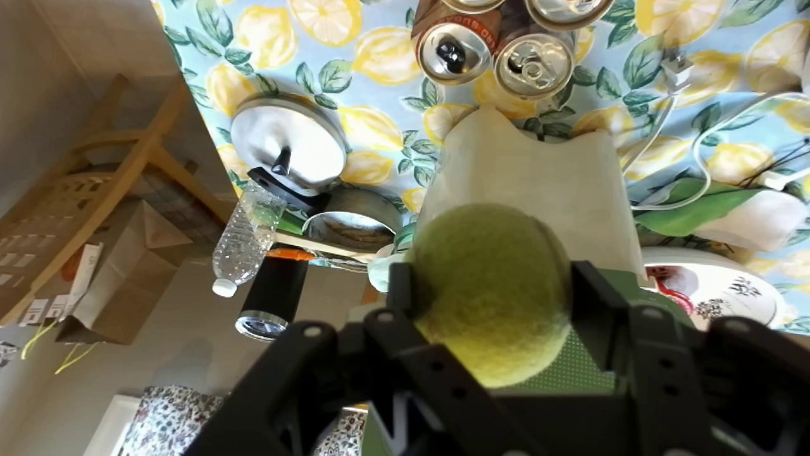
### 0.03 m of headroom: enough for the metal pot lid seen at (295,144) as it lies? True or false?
false

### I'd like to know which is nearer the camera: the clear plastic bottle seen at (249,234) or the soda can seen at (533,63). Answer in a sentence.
It looks like the soda can is nearer.

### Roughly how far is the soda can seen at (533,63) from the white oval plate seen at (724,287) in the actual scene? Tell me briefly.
Roughly 0.573 m in a straight line.

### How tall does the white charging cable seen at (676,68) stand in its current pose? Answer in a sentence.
It's 0.027 m tall.

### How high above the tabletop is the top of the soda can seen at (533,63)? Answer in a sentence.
It reaches 0.152 m.

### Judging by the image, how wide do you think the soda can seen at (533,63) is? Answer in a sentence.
I'd say 0.056 m.

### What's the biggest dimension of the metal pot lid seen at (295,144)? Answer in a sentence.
It comes to about 0.154 m.

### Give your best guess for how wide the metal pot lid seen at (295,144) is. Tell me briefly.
Probably around 0.105 m.

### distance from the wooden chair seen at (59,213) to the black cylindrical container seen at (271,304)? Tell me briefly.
Best guess: 0.883 m.

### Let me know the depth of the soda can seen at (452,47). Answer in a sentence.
The depth is 0.332 m.

